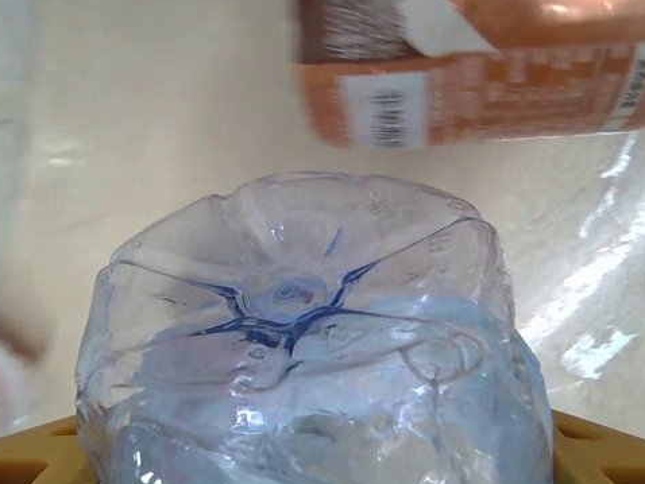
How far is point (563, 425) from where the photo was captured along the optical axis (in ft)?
0.268

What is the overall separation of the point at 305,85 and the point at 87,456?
6.5 cm

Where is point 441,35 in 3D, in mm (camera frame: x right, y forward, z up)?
(17, 77, 30)

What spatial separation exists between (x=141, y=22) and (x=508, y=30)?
120 mm

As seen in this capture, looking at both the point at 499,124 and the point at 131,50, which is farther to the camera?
the point at 131,50

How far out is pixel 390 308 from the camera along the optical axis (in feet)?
0.248

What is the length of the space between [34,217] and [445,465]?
0.194m

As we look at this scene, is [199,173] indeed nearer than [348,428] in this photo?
No

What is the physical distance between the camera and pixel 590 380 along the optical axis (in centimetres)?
16.8

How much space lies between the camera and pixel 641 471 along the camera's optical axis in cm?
7.0

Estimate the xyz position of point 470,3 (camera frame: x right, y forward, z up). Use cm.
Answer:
(2.1, 7.5, 3.4)

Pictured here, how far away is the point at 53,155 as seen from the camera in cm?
19.0

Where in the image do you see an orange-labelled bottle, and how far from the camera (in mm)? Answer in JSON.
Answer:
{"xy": [502, 27], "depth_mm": 75}

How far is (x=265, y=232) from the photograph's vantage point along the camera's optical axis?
0.089 metres

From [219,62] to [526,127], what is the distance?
98 mm

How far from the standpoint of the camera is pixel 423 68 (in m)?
0.081

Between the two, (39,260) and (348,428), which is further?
(39,260)

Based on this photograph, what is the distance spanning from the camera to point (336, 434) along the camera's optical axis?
0.066m
